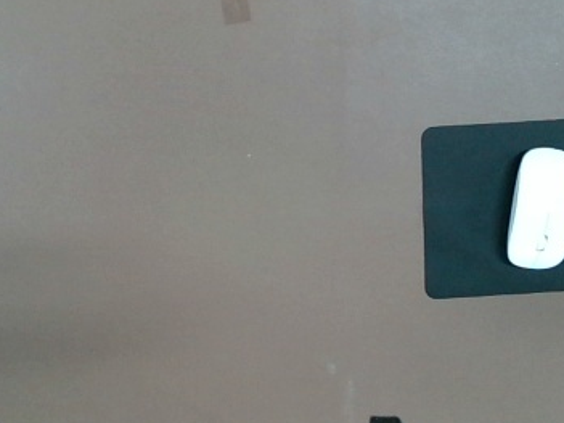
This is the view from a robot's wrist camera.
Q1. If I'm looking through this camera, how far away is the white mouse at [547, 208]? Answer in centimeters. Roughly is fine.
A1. The z-distance from the camera to the white mouse at [547, 208] is 58 cm.

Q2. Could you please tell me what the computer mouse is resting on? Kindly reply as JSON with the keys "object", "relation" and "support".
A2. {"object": "computer mouse", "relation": "on", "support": "mouse pad"}

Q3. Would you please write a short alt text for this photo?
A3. A white computer mouse on a dark mouse pad, on an otherwise mostly bare brownish surface.

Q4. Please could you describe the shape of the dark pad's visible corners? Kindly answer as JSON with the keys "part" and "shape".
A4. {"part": "visible corners of the dark pad", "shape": "rounded"}

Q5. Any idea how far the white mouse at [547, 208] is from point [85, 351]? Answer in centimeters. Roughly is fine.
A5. distance from the white mouse at [547, 208] to point [85, 351] is roughly 45 cm

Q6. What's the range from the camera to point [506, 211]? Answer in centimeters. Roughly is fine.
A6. Relative to the camera, point [506, 211] sits at a depth of 60 cm.

